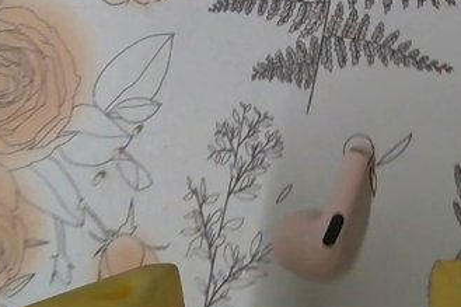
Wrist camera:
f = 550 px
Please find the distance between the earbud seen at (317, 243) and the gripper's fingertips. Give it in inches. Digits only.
1.8
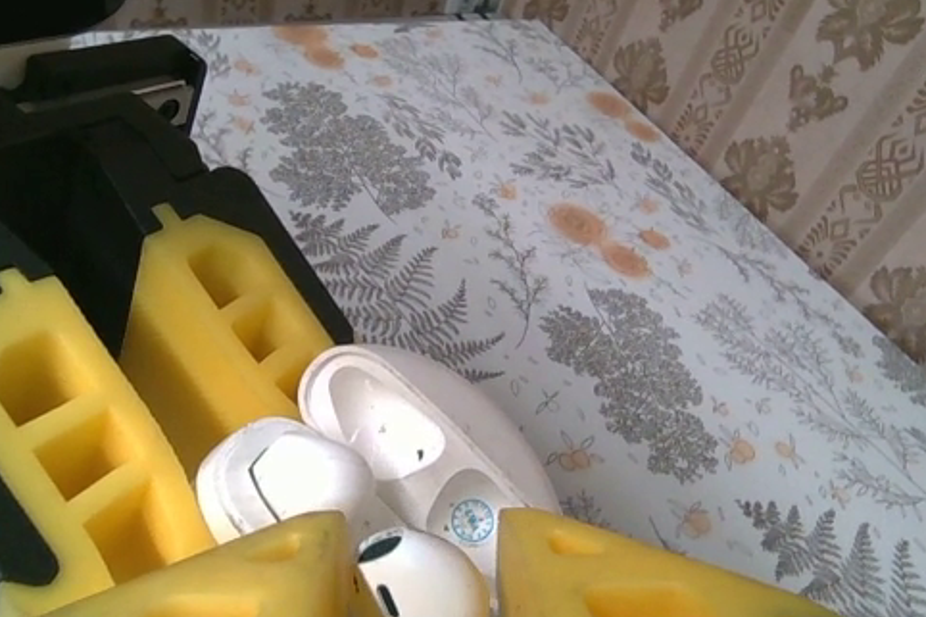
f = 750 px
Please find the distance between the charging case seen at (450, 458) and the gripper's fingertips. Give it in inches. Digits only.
0.6
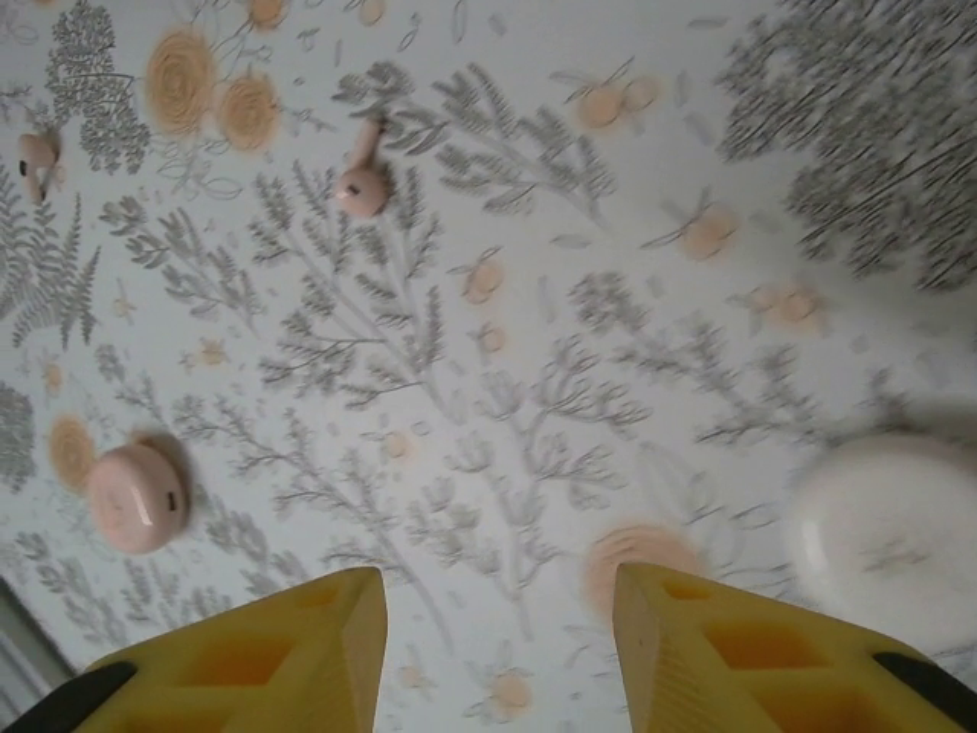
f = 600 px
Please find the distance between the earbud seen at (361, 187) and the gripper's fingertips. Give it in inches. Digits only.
5.8
